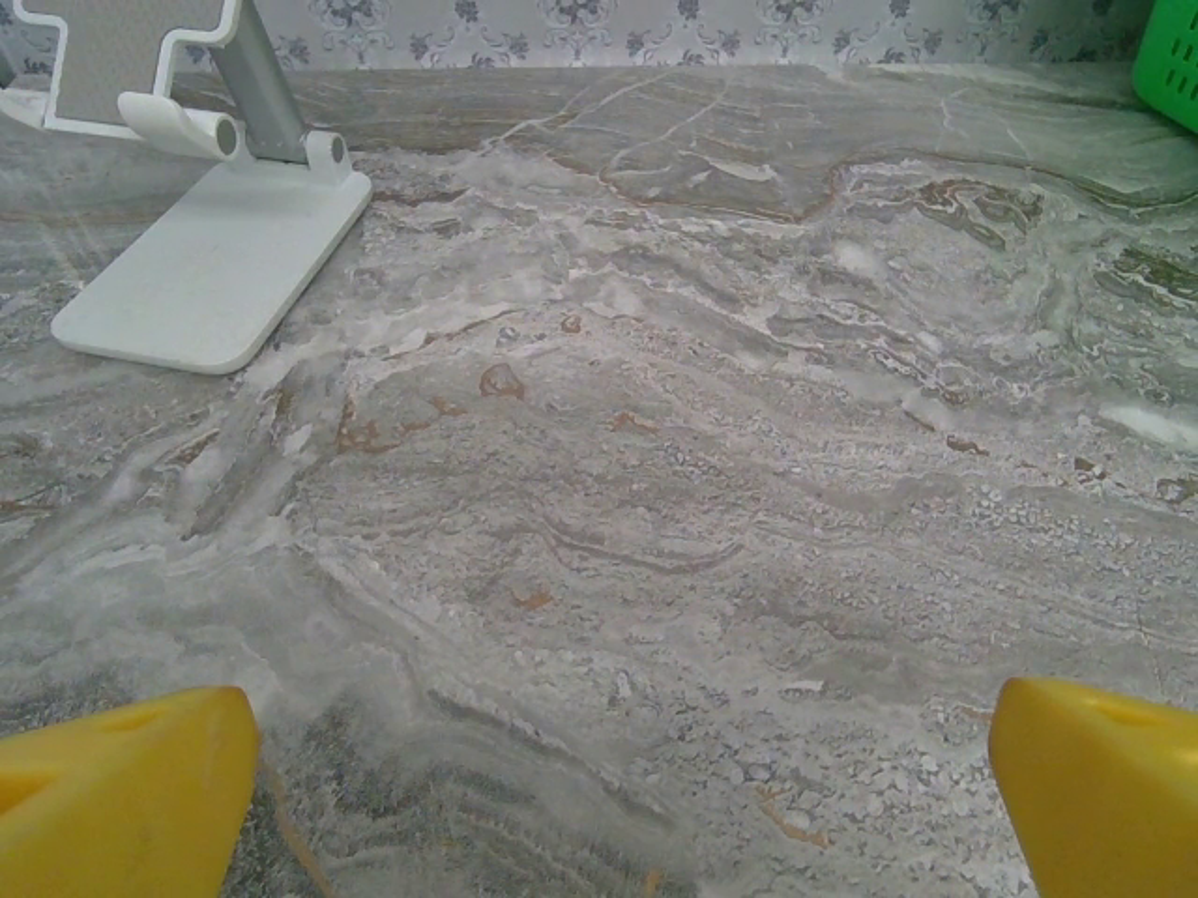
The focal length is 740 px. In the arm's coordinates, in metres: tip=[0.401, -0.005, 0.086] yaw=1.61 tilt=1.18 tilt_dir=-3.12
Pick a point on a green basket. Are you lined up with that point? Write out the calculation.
Green basket: at (1167, 60)
Going straight down, the gripper lands at: (607, 859)
Gap right in the image ≈ 0.255 m
Gap up in the image ≈ 0.321 m
Image right, in the arm's axes = (cos(yaw), sin(yaw)) = (cos(1.61), sin(1.61)) = (-0.039, 0.999)
Image up, in the arm's axes = (-sin(yaw), cos(yaw)) = (-0.999, -0.039)
Move = gap right * image right + gap up * image up = 0.255 * (-0.039, 0.999) + 0.321 * (-0.999, -0.039) = (-0.331, 0.242) m
Goal = tip + move = (0.401, -0.005) + (-0.331, 0.242) = (0.070, 0.237) m
Distance to move = sqrt((-0.331)^2 + 0.242^2) = 0.410 m
Lined up (within 0.02 m)? 0.410 >= 0.02, so no
